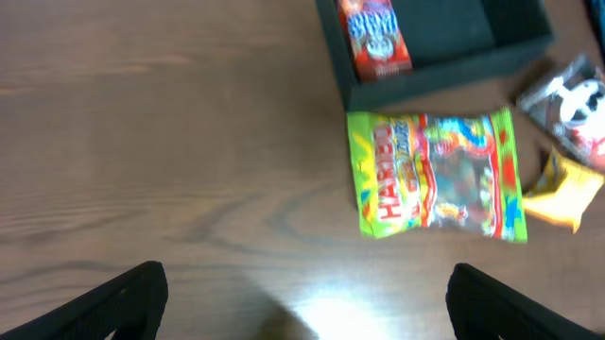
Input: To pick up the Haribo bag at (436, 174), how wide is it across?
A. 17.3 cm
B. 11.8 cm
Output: B.
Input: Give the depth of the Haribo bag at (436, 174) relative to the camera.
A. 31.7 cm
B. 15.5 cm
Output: A.
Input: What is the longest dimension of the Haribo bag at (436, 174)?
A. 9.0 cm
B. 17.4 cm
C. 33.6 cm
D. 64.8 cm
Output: B.
